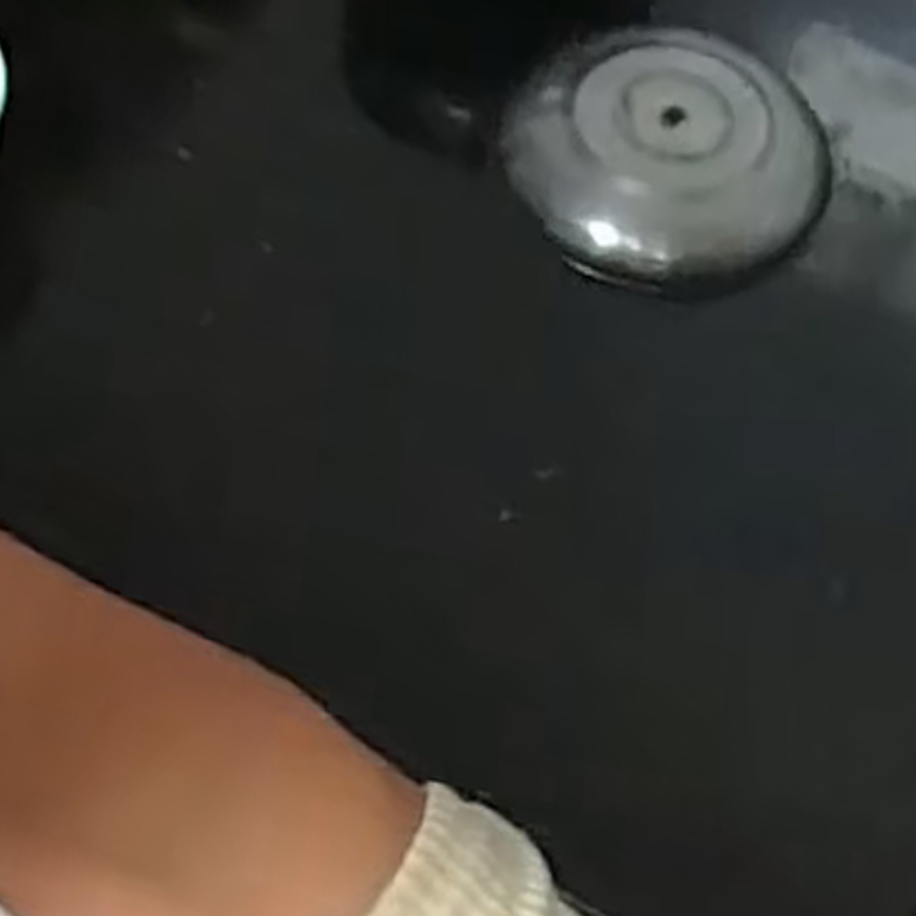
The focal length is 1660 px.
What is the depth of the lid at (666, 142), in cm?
74.1
